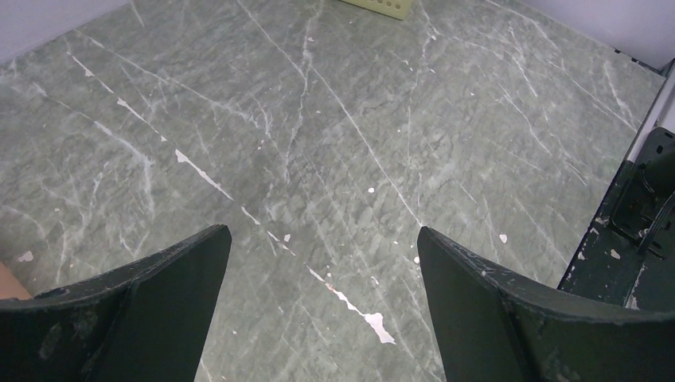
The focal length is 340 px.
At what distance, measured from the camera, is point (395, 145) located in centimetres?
43.8

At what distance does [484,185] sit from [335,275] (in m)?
0.216

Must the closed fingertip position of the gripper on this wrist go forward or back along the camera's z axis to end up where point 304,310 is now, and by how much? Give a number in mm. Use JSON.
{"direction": "forward", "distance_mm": 188}

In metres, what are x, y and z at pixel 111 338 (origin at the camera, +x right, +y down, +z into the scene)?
(-0.048, 0.031, 0.072)

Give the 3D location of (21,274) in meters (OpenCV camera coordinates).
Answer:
(-0.308, 0.080, 0.332)

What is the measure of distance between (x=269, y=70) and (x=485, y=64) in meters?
0.326

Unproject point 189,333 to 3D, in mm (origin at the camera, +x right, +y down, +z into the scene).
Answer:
(-47, 45, 110)

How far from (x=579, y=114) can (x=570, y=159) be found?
0.295 ft

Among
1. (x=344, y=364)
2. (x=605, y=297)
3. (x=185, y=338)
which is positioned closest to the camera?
(x=185, y=338)

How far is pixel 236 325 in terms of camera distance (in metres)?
0.326

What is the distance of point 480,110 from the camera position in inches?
18.78

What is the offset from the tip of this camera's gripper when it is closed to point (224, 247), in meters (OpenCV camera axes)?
(-0.041, 0.005, -0.006)

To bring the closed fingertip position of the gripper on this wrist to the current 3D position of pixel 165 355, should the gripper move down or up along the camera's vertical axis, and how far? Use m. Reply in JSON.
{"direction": "down", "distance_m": 0.028}

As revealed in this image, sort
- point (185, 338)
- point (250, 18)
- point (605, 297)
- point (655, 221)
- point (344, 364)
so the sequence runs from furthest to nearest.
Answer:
1. point (250, 18)
2. point (655, 221)
3. point (605, 297)
4. point (344, 364)
5. point (185, 338)

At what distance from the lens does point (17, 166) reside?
0.384m

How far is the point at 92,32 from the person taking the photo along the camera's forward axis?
489mm

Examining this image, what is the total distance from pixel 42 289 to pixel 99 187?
0.114 m

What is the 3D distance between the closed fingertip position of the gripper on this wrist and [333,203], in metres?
0.244

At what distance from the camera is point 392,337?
0.332 metres

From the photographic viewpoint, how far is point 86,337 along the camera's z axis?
0.065m

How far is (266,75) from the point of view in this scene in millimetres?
476

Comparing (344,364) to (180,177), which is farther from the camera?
(180,177)

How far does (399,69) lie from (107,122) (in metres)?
0.396

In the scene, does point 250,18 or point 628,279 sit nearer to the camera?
point 628,279

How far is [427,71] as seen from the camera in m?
0.505

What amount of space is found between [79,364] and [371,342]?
298 mm
